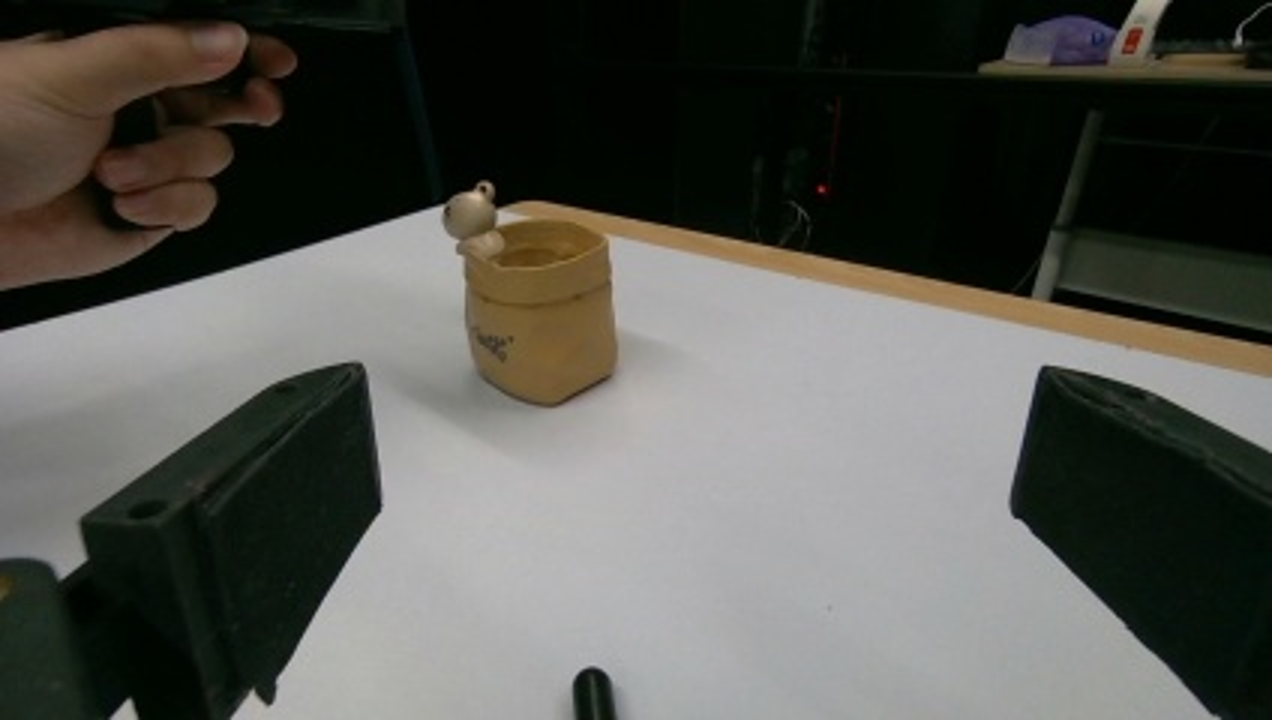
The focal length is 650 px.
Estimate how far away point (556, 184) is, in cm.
170.9
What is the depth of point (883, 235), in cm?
177.3
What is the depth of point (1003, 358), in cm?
35.9
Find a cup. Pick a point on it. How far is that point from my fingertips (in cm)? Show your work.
Where the fingertips would meet: pixel (686, 397), depth: about 11.2 cm
Cup: pixel (544, 316), depth: about 31.3 cm
Forward = object depth - fingertip depth = 31.3 - 11.2 = 20.1 cm
Right of the fingertips: about -5.2 cm
Down from the fingertips: about -2.7 cm
Distance = sqrt(forward^2 + right^2 + down^2) = sqrt(20.1^2 + (-5.2)^2 + (-2.7)^2) = 20.9 cm
